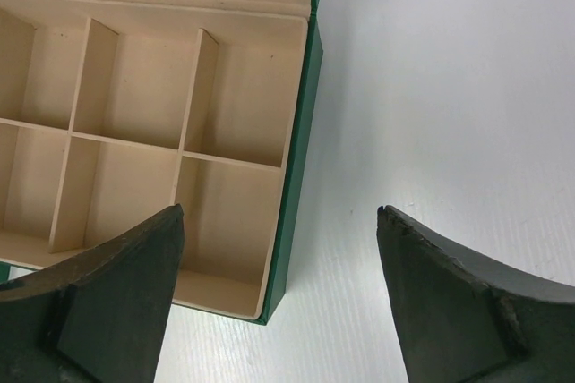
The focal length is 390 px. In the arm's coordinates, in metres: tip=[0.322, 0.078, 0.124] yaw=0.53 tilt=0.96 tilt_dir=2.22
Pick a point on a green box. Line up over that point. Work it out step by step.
Green box: pixel (296, 159)
Where the gripper would land: (309, 205)
Offset right in the picture ≈ -0.002 m
Offset up in the picture ≈ 0.027 m
Picture right, in the arm's axes = (cos(yaw), sin(yaw)) = (cos(0.53), sin(0.53)) = (0.863, 0.506)
Picture up, in the arm's axes = (-sin(yaw), cos(yaw)) = (-0.506, 0.863)
Move = offset right × picture right + offset up × picture up = -0.002 × (0.863, 0.506) + 0.027 × (-0.506, 0.863) = (-0.015, 0.022) m
Target = tip + move = (0.322, 0.078) + (-0.015, 0.022) = (0.307, 0.100) m
Length of the move = √((-0.015)² + 0.022²) = 0.027 m
Already lined up (within 0.02 m)? 0.027 ≥ 0.02, so no
